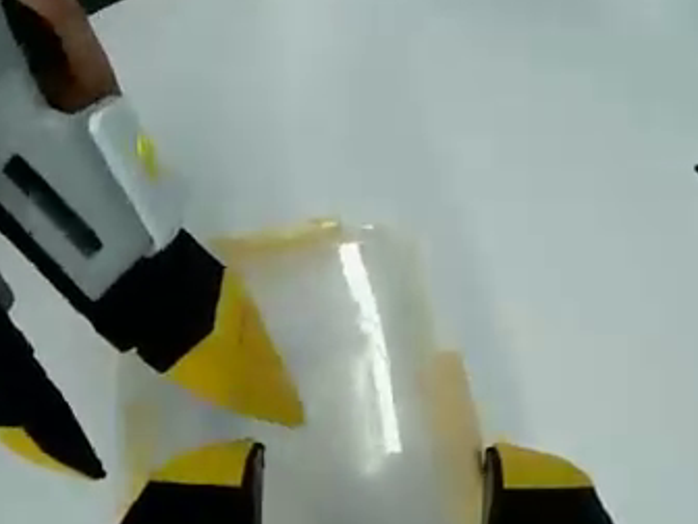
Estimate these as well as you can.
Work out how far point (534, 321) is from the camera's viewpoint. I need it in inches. Point (534, 321) sits 8.2 inches from the camera.
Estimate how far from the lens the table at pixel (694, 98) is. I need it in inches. Measured from the camera, the table at pixel (694, 98) is 10.4 inches away.
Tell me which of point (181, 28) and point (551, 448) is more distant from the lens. Of point (181, 28) and point (551, 448), the camera is farther from point (181, 28).
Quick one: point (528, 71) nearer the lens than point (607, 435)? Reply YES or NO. NO.
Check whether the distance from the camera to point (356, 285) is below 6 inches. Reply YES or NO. NO.
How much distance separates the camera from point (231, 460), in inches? Measured from the camera, point (231, 460) is 3.5 inches away.
